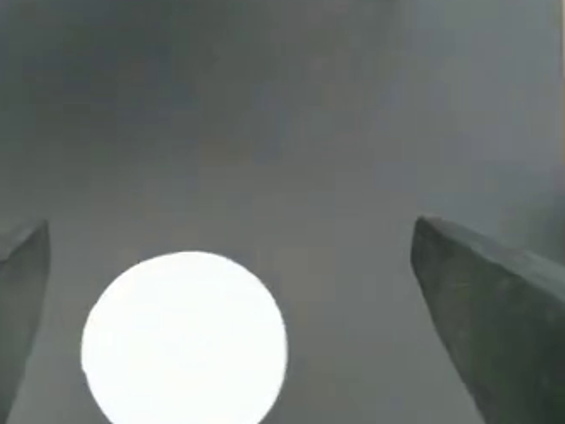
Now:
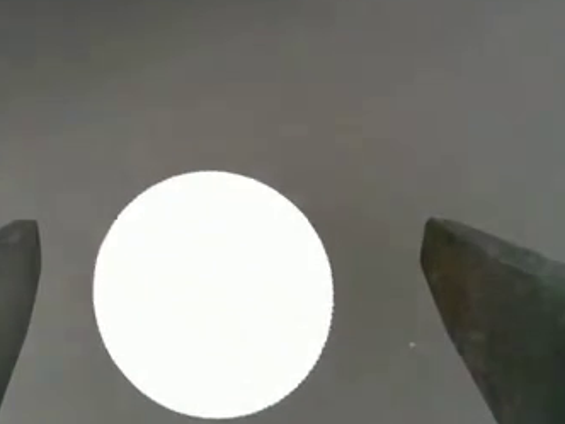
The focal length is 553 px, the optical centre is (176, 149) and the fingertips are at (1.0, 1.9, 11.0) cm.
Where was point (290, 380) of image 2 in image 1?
[249, 418]
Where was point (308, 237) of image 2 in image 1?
[267, 302]
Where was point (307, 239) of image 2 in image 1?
[266, 303]
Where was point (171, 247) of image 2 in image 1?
[154, 309]
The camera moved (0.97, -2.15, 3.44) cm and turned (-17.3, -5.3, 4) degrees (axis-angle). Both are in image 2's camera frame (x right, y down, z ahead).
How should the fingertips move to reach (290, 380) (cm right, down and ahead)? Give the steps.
In image 1: (249, 418)
Lens distortion: small
With the camera's turn undone = (249, 418) rotated by (17.3, 5.3, -4) degrees = (305, 229)
Disparity in y = 229 - 380 = -151 px
Pixels from centre = 229 - 149 = 80 px
Depth = (focal length * move down - pixels from centre * move ahead) / disparity = (553 * (-2.15) - 80 * 3.44) / (-151) = (-1188.95 - 275.2) / (-151) = -1464.15 / (-151) = 9.7 cm
Right of the camera = (x - centre x) * depth / focal length = (290 - 176) * 9.7 / 553 = 2.0 cm
Down from the camera = (y - centre y) * depth / focal length = (380 - 149) * 9.7 / 553 = 4.1 cm
Offset = (right, down, depth) - fingertips = (2.0, 4.1, 9.7) - (1.0, 1.9, 11.0) = (1.0, 2.2, -1.3) cm
Is that point where the fingertips would close? maybe
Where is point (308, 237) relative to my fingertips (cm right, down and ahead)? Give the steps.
In image 1: (267, 302)
Lens distortion: small
With the camera's turn undone = (267, 302) rotated by (17.3, 5.3, -4) degrees = (321, 124)
Disparity in y = 124 - 237 = -113 px
Pixels from centre = 124 - 149 = -25 px
Depth = (focal length * move down - pixels from centre * move ahead) / disparity = (553 * (-2.15) - (-25) * 3.44) / (-113) = (-1188.95 - (-86)) / (-113) = -1102.95 / (-113) = 9.8 cm
Right of the camera = (x - centre x) * depth / focal length = (308 - 176) * 9.8 / 553 = 2.3 cm
Down from the camera = (y - centre y) * depth / focal length = (237 - 149) * 9.8 / 553 = 1.6 cm
Offset = (right, down, depth) - fingertips = (2.3, 1.6, 9.8) - (1.0, 1.9, 11.0) = (1.3, -0.3, -1.2) cm
Is that point where the fingertips would close? yes
